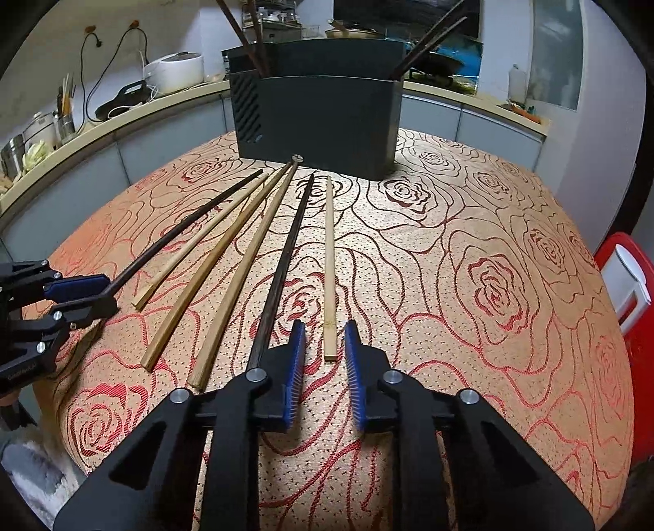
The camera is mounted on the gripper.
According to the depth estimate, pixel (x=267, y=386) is 3.0 in from the camera.
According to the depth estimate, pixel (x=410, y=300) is 5.8 in from the camera.
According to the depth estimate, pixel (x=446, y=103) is 30.4 in from the camera.
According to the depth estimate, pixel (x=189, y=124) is 25.4 in from the camera.
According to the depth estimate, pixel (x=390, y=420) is 2.5 in from the camera.
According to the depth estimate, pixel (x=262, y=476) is 3.1 in from the camera.
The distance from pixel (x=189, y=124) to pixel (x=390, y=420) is 35.9 in.
